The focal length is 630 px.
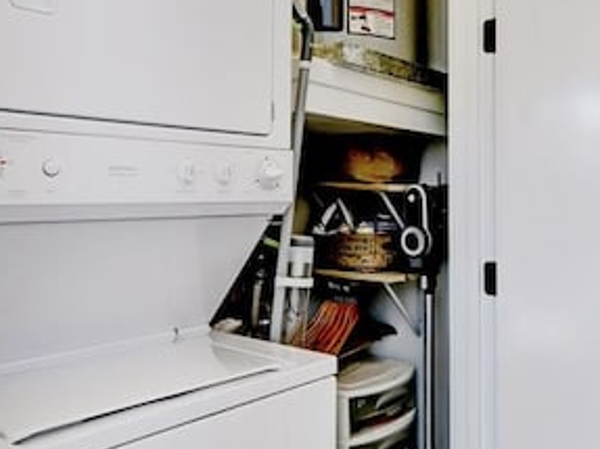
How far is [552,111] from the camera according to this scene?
1563 mm

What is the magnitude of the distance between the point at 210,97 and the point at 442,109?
3.36 ft

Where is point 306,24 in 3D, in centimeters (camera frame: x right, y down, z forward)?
(2, -52, 162)

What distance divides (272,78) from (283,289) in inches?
22.6

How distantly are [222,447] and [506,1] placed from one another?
4.37 ft

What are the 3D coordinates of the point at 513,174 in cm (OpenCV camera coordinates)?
(59, -14, 164)

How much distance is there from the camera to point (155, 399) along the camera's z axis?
1.22 m

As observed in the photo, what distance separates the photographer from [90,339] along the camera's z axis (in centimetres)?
149

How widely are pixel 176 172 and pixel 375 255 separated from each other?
3.18ft

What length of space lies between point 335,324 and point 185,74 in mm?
994

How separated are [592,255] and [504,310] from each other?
29 centimetres

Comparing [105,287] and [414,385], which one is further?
[414,385]

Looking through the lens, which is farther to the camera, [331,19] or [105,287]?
[331,19]

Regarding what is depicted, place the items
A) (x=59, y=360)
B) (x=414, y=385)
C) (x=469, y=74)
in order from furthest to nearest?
(x=414, y=385), (x=469, y=74), (x=59, y=360)

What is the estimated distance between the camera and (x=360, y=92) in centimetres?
182

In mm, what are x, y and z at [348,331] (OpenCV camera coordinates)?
(166, 340, 2022)

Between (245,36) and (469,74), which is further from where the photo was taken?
(469,74)

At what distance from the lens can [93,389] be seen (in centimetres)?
129

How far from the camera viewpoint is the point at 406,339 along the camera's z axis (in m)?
2.47

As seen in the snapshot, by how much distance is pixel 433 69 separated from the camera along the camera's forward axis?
2.19 meters

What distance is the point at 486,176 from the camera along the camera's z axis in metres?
1.73

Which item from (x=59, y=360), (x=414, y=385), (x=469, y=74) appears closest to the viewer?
(x=59, y=360)

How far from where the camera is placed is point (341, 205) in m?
2.26
